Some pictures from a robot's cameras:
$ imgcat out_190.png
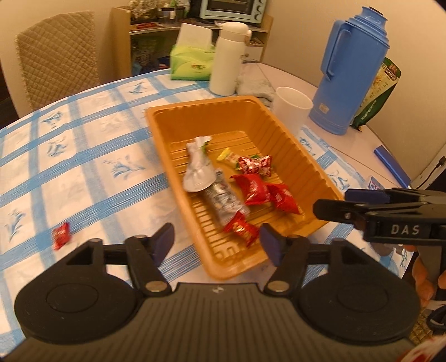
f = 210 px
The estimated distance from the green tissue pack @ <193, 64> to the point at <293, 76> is 0.428 metres.
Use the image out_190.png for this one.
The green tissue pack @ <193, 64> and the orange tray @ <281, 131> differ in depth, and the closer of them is the orange tray.
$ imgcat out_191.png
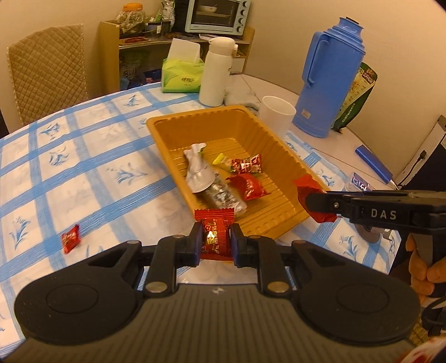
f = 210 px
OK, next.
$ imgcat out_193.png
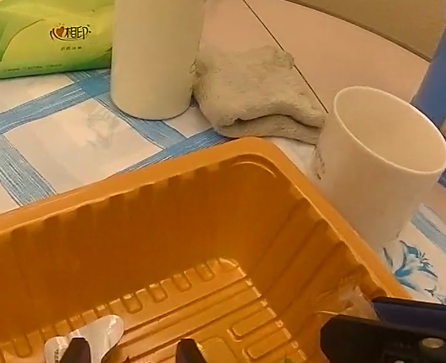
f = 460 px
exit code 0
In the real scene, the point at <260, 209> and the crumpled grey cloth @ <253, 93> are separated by 0.141 metres, point to point.
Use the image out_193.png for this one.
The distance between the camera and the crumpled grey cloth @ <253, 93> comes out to 0.372 metres.
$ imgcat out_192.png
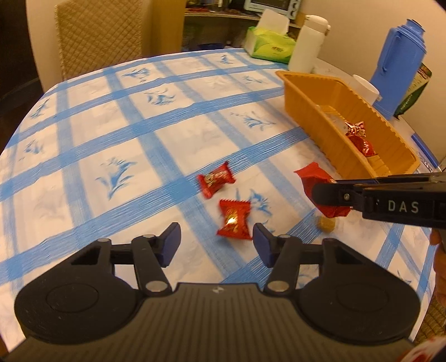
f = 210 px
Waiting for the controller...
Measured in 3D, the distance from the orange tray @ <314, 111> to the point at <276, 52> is 0.346 metres.
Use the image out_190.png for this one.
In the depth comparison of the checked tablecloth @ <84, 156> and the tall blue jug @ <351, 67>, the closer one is the checked tablecloth.
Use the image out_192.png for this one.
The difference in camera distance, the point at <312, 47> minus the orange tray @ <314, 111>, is 0.151 metres.
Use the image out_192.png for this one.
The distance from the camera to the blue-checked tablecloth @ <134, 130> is 0.270 metres.
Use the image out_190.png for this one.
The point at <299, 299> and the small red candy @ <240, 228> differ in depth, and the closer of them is the point at <299, 299>.
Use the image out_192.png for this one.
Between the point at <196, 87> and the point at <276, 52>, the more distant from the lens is the point at <276, 52>.
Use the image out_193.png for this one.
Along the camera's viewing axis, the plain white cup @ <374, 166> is 0.251 metres out.
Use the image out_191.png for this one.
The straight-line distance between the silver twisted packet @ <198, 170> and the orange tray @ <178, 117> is 0.108 metres.
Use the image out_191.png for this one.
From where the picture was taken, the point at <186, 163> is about 0.374 metres away.
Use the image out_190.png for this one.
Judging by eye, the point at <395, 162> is 0.454 metres from the camera.
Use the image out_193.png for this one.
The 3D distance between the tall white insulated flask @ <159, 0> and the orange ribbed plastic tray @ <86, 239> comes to 0.178 metres.
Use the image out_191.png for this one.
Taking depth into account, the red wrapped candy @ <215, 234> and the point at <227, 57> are 0.444 metres apart.
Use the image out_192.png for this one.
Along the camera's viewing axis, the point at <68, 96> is 0.308 metres out.
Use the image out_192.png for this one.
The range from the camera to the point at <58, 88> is 0.322 metres.
